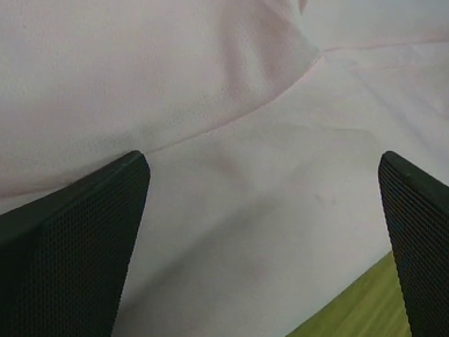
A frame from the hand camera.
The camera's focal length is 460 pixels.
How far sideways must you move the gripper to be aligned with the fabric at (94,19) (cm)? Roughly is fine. left 5 centimetres
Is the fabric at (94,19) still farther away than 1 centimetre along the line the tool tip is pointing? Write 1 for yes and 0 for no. 1
